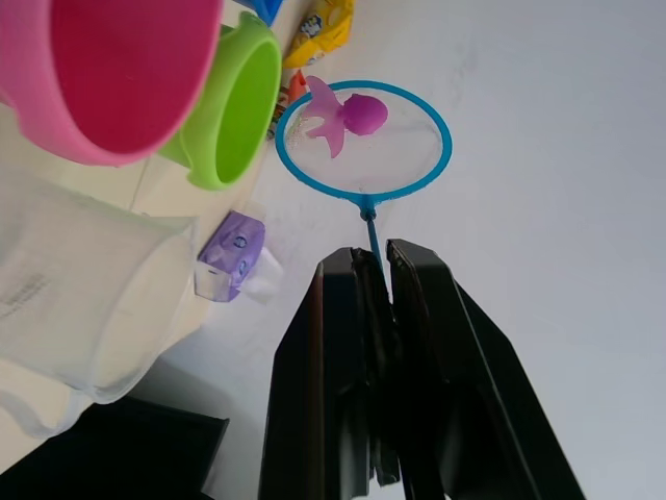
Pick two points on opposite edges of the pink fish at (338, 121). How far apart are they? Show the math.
Actual span ≈ 3.1 cm
Edges: (304, 110), (372, 133)
Apparent span = √((372 - 304)² + (133 - 110)²) = 72 px
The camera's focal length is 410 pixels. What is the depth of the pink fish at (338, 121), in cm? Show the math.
Distance from the camera = focal length · actual span / apparent span = 410 · 3.1 / 72 = 17.7 cm
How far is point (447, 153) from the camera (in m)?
0.185
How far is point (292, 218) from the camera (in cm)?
69.5
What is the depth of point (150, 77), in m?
0.177
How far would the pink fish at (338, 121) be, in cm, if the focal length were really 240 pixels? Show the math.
Distance from the camera = focal length · actual span / apparent span = 240 · 3.1 / 72 = 10.3 cm
